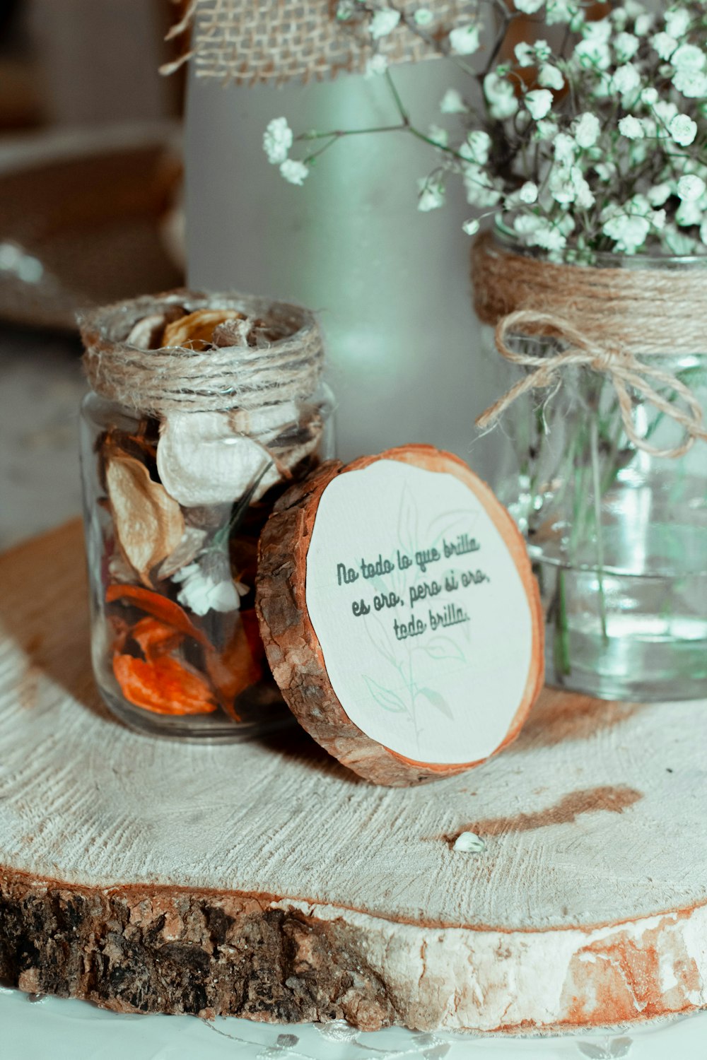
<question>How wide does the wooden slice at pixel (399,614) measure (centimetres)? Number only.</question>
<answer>7.1</answer>
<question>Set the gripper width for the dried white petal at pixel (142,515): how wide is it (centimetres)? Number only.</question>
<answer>1.7</answer>
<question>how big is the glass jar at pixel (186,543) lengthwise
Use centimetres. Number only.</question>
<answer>11.3</answer>
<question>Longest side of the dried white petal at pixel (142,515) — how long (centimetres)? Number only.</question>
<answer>3.3</answer>
